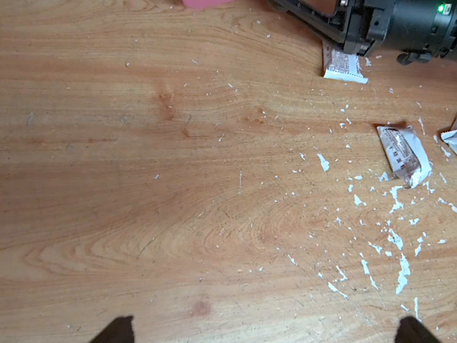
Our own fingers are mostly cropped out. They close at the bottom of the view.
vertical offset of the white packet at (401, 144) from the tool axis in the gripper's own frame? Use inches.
It's 1.8in down in the gripper's frame.
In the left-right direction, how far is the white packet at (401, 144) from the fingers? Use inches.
Something like 6.0in right.
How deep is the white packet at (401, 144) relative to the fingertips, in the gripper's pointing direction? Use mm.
I'd say 235mm.
